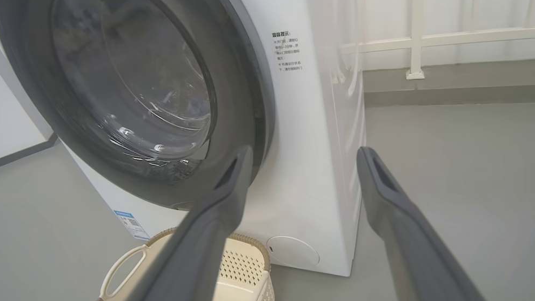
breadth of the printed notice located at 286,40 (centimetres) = 3.2
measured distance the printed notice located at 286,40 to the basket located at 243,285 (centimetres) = 53.4
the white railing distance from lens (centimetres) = 115.7
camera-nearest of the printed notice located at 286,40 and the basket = printed notice
